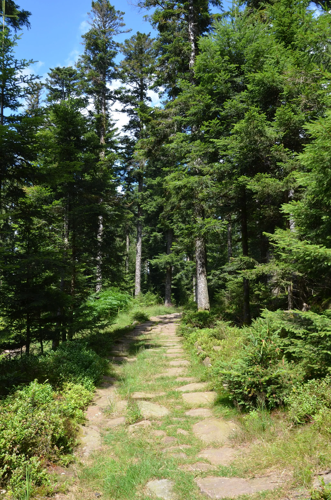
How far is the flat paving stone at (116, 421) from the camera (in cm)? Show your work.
Endpoints: (106, 424), (125, 420)
Actual size ≈ 32.8 cm
Size in pixels = sqrt((125 - 106)^2 + (424 - 420)^2) = 19 px
Focal length ≈ 280 px
Distance from the camera = focal length * actual size / size in pixels = 280 * 32.8 / 19 = 483.4 cm
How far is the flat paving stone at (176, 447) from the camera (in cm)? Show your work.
Endpoints: (162, 450), (191, 446)
Actual size ≈ 38.1 cm
Size in pixels = sqrt((191 - 162)^2 + (450 - 446)^2) = 29 px
Distance from the camera = focal length * actual size / size in pixels = 280 * 38.1 / 29 = 367.9 cm
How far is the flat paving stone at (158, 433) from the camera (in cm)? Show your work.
Endpoints: (150, 433), (166, 433)
Actual size ≈ 23.1 cm
Size in pixels = 166 - 150 = 16 px
Distance from the camera = focal length * actual size / size in pixels = 280 * 23.1 / 16 = 404.2 cm
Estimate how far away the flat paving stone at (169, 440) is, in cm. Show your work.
Endpoints: (161, 441), (177, 438)
Actual size ≈ 21.5 cm
Size in pixels = sqrt((177 - 161)^2 + (441 - 438)^2) = 16 px
Distance from the camera = focal length * actual size / size in pixels = 280 * 21.5 / 16 = 376.2 cm
